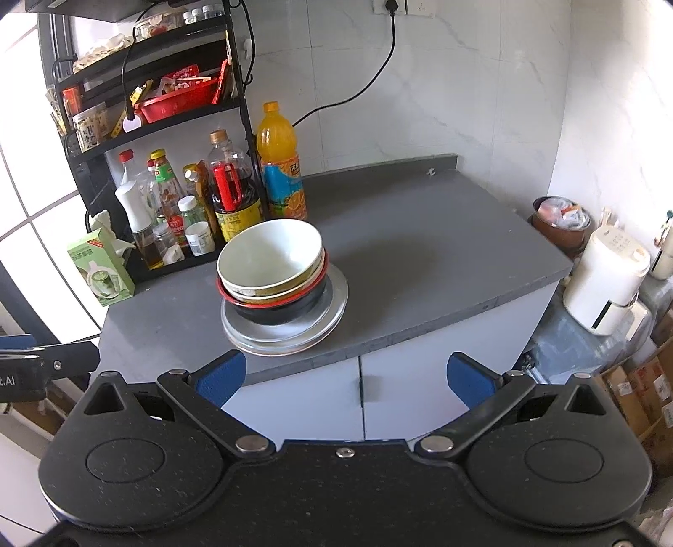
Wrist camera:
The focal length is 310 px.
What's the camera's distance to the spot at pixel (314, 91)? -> approx. 656mm
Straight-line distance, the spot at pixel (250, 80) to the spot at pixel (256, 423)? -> approx. 736mm
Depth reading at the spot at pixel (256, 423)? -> approx. 553mm
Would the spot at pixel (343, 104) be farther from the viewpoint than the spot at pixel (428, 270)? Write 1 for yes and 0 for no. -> 1
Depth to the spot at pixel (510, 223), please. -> approx. 670mm
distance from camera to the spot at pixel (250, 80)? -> approx. 574mm
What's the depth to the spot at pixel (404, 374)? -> approx. 586mm
